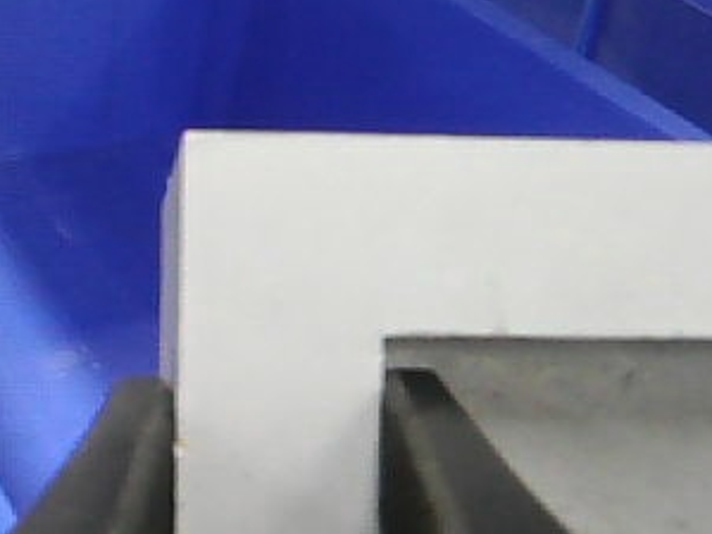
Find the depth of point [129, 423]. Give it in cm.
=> ~10.4 centimetres
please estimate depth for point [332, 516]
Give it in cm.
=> ~11.5 centimetres
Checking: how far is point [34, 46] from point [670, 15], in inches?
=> ~14.6 inches
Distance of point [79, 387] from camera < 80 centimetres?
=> yep
